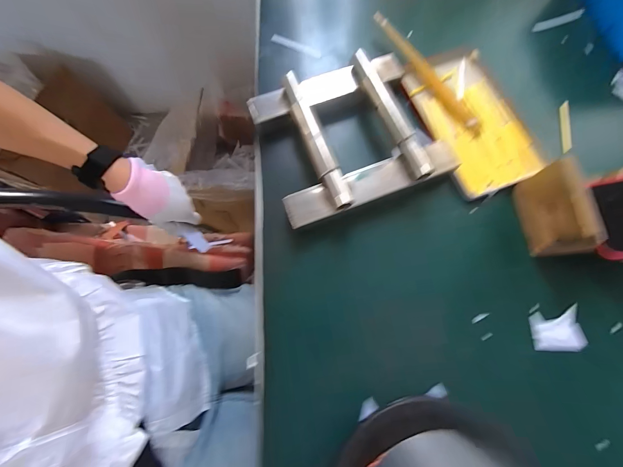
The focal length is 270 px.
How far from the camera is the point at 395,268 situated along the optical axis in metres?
0.308

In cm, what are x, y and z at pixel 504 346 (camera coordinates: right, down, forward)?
(19.2, 11.2, 27.1)

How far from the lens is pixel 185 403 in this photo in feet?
1.179

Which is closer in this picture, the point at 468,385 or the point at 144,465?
the point at 468,385

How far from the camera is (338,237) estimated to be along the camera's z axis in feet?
1.037

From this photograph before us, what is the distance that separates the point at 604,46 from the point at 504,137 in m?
0.212

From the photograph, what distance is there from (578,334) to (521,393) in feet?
0.298

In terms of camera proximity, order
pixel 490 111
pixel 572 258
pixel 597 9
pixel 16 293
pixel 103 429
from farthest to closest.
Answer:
1. pixel 597 9
2. pixel 490 111
3. pixel 572 258
4. pixel 103 429
5. pixel 16 293

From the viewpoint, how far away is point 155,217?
40.4cm

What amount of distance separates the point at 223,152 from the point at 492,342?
981 mm

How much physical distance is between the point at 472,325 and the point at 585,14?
49.0 centimetres

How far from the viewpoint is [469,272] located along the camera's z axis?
0.977 feet

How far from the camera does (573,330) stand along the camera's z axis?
275 millimetres

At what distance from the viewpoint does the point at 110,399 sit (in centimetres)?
27.9

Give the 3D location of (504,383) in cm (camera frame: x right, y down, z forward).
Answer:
(18.2, 14.1, 25.6)

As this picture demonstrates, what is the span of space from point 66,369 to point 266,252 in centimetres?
19.3

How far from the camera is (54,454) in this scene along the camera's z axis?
193 mm

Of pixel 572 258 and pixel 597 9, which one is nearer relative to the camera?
pixel 572 258

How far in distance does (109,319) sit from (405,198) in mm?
370

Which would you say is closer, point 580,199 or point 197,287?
point 580,199

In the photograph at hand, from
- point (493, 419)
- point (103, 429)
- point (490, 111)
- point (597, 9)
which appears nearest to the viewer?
point (493, 419)

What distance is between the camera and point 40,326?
200 mm

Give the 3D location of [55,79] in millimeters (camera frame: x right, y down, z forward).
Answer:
(-936, -563, 994)
